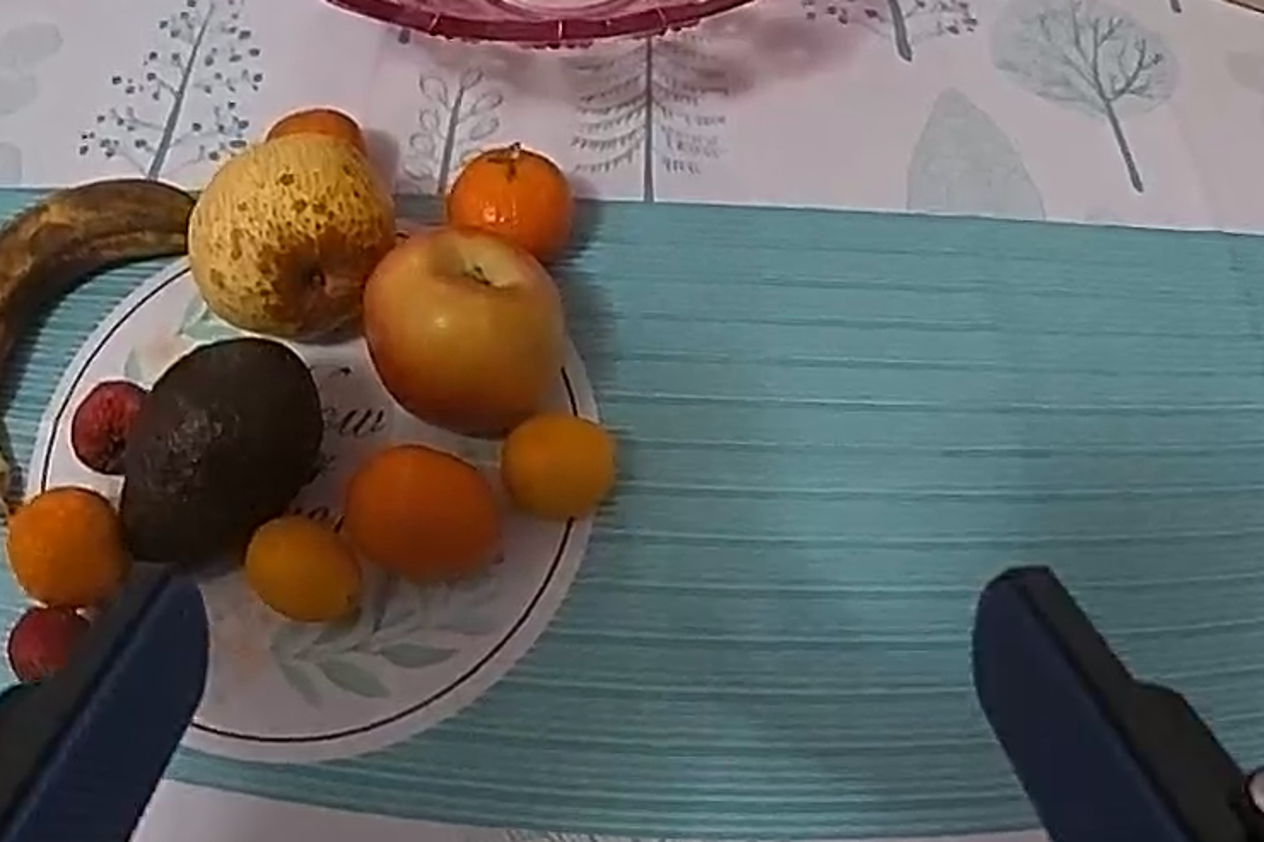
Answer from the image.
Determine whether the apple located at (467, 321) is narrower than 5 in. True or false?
true
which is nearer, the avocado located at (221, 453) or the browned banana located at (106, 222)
The avocado.
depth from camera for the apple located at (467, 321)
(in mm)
307 mm.
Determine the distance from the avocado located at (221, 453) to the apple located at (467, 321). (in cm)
~8.4 cm
